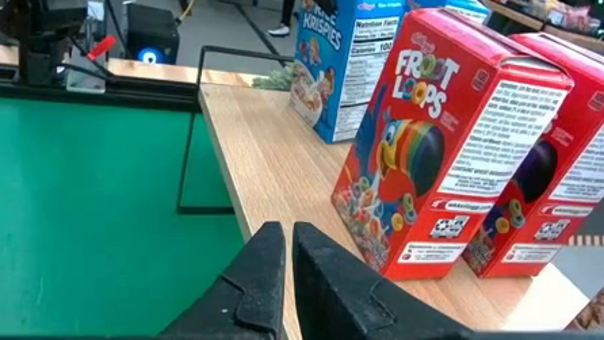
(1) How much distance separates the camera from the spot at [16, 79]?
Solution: Approx. 21.9 inches
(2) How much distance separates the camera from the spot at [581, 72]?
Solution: Approx. 8.6 inches
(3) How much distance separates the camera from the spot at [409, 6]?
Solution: Approx. 13.7 inches
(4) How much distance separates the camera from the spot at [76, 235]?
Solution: Approx. 15.1 inches
